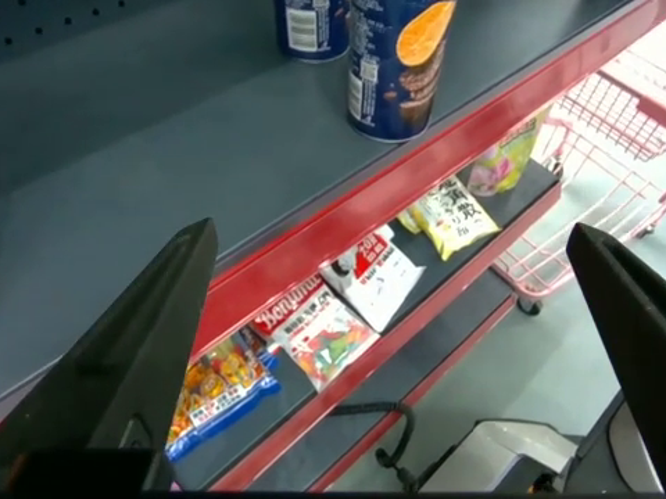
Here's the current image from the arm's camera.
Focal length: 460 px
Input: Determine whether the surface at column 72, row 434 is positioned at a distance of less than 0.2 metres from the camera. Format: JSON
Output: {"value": true}
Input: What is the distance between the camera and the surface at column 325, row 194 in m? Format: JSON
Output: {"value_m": 0.32}
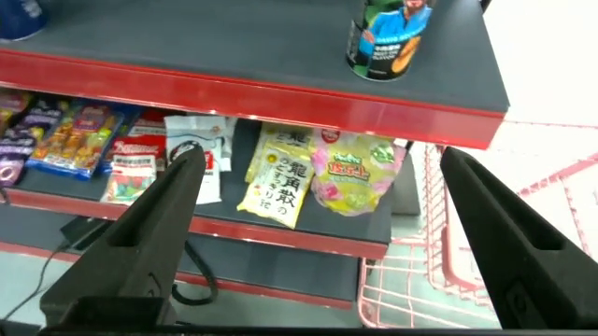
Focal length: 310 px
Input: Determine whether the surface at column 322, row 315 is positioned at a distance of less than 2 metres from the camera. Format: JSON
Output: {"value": true}
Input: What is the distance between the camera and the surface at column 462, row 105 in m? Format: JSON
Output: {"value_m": 0.29}
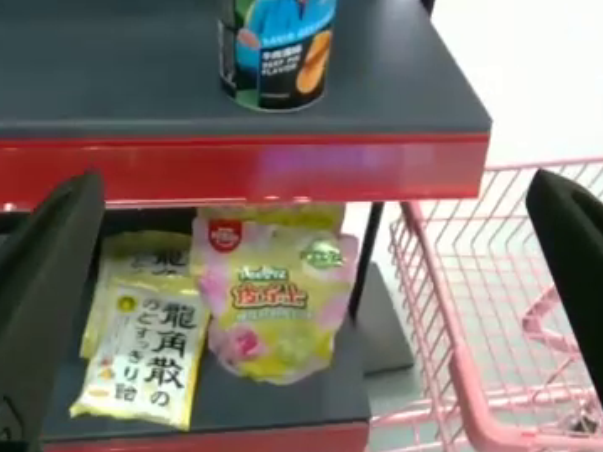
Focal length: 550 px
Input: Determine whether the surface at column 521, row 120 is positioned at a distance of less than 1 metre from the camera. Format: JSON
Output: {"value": false}
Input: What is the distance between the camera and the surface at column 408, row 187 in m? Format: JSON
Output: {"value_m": 0.34}
